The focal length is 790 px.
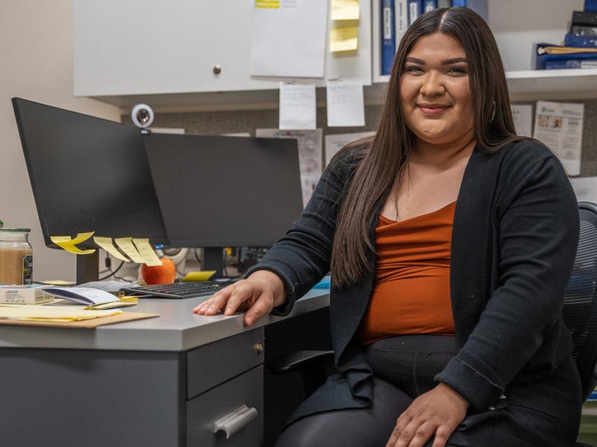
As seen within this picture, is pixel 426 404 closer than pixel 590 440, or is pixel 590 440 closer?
pixel 426 404

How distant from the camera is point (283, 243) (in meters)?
1.31

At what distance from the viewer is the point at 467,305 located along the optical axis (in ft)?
3.73

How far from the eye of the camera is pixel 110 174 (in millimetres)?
1660

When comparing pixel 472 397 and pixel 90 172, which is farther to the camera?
pixel 90 172

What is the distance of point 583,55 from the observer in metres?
1.89

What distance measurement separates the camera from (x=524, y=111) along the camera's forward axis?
6.88ft

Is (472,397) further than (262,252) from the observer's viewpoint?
No

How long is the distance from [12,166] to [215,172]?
834mm

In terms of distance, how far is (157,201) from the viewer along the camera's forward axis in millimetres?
1787

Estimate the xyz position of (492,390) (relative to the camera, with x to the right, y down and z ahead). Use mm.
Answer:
(260, 223, 1049)

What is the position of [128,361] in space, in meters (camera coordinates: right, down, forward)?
(-0.19, 0.16, 0.91)

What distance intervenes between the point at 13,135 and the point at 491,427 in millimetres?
1842

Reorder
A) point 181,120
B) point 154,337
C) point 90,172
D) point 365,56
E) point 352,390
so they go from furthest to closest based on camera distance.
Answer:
point 181,120, point 365,56, point 90,172, point 352,390, point 154,337

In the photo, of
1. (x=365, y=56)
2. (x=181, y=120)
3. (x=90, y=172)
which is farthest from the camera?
(x=181, y=120)

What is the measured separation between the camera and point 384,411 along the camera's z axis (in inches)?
44.9

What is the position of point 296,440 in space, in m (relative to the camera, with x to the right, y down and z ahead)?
(0.00, 0.30, 1.10)

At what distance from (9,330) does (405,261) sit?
1.93 feet

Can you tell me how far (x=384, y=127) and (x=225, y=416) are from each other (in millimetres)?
554

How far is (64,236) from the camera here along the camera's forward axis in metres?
1.46

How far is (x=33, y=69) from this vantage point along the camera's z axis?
7.86 feet

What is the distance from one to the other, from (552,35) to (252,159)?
2.88 feet

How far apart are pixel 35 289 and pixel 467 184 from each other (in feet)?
2.14
